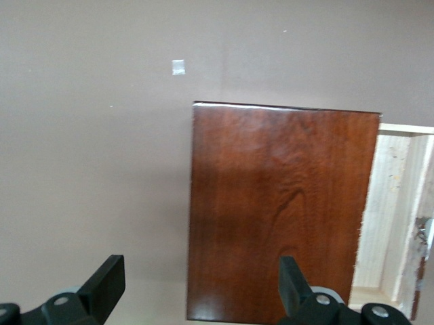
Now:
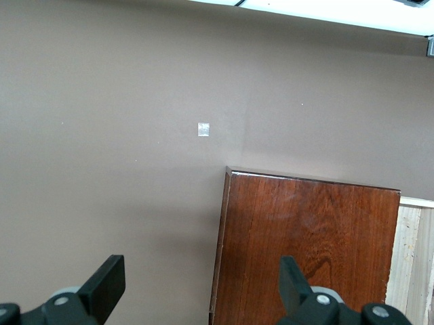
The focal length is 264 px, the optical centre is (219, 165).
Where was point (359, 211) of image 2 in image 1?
[335, 138]
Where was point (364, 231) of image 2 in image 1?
[340, 160]
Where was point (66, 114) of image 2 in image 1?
[31, 61]
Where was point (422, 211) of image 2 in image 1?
[411, 139]
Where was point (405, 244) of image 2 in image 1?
[391, 175]
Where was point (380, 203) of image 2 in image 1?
[357, 128]
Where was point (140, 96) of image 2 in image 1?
[106, 35]
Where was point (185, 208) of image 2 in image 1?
[166, 153]
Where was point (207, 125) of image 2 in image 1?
[181, 62]
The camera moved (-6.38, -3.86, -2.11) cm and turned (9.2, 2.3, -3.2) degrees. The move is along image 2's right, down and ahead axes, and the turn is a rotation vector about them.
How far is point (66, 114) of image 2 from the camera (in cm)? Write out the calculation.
Match in image 1: (31, 61)
Lens distortion: small
With the camera's turn undone = (31, 61) rotated by (-9.2, -2.3, 3.2) degrees = (30, 95)
Shift in x = 30 − 66 = -36 px
Pixels from centre = 30 − 219 = -189 px
Depth = (focal length × move right − pixels from centre × move ahead) ÷ shift = (264 × (-6.38) − (-189) × (-2.11)) ÷ (-36) = (-1684.32 − 398.79) ÷ (-36) = -2083.11 ÷ (-36) = 57.9 cm
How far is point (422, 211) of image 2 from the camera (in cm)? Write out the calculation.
Match in image 1: (411, 139)
Lens distortion: small
With the camera's turn undone = (411, 139) rotated by (-9.2, -2.3, 3.2) degrees = (395, 192)
Shift in x = 395 − 422 = -27 px
Pixels from centre = 395 − 219 = 176 px
Depth = (focal length × move right − pixels from centre × move ahead) ÷ shift = (264 × (-6.38) − 176 × (-2.11)) ÷ (-27) = (-1684.32 − (-371.36)) ÷ (-27) = -1312.96 ÷ (-27) = 48.6 cm
